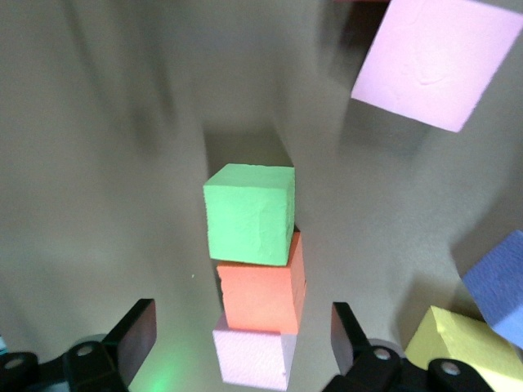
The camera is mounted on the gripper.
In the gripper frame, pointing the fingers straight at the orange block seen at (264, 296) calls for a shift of 1.0 centimeters right and 2.0 centimeters down.
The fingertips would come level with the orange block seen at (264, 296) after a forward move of 8.1 centimeters.
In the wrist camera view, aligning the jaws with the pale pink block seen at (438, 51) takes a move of 10.1 centimeters right and 13.9 centimeters up.
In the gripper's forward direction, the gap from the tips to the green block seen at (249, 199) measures 6.1 centimeters.
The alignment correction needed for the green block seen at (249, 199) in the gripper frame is 0.0 centimeters right and 5.7 centimeters up.
